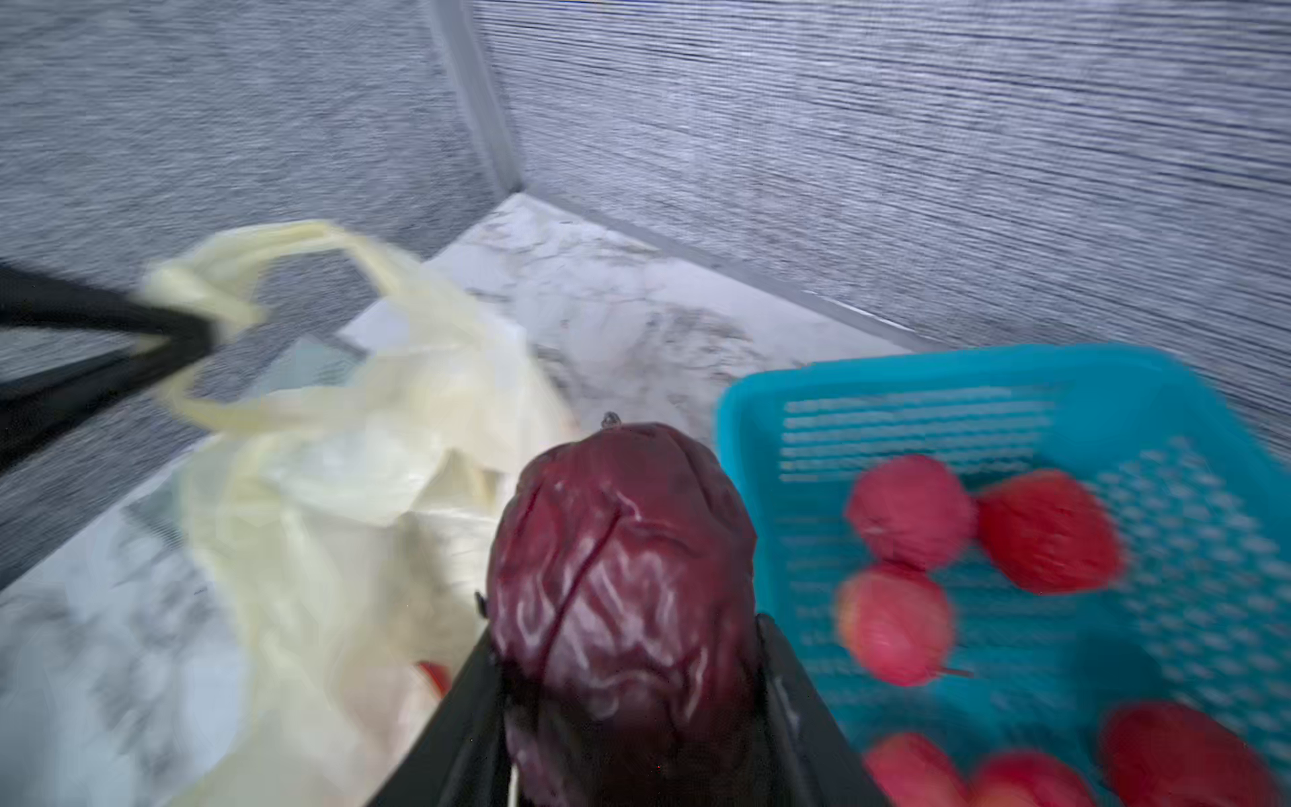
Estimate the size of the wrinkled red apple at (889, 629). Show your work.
Real size ≈ 6.2 cm
Edges: (860, 664), (931, 580)
Size in pixels = √((931 - 860)² + (664 - 580)²) = 110 px
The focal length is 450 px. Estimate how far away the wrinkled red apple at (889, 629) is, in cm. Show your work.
Depth = focal length × real size / size in pixels = 450 × 6.2 / 110 = 25.4 cm
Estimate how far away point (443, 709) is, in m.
0.07
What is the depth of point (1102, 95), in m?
0.26
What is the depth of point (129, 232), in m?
0.42
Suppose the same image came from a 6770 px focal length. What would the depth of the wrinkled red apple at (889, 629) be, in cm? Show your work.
Depth = focal length × real size / size in pixels = 6770 × 6.2 / 110 = 381.6 cm
